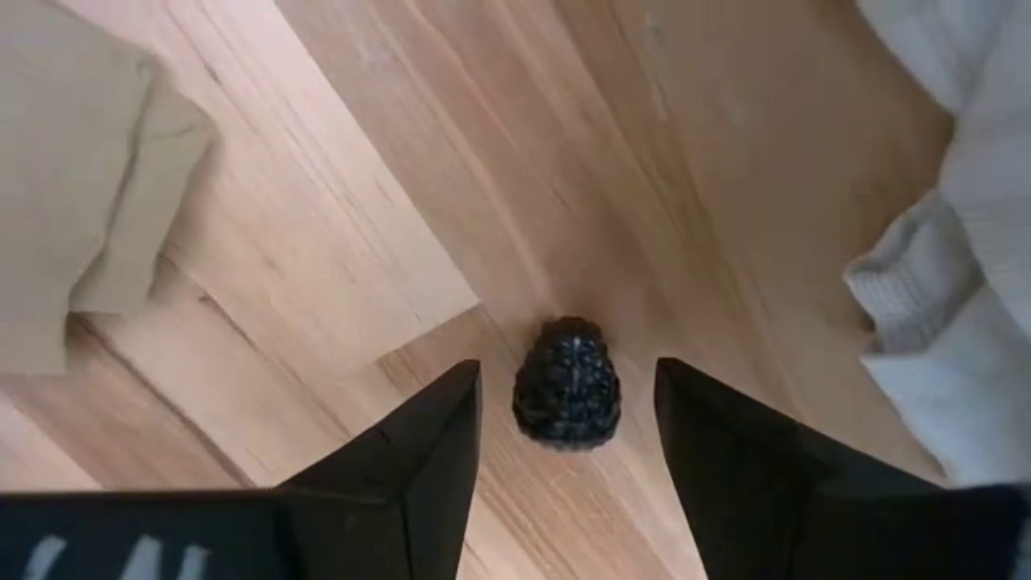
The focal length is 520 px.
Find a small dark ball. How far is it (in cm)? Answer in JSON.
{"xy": [567, 381], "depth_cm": 10.8}
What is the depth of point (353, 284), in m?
0.123
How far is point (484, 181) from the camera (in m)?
0.112
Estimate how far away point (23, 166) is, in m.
0.111
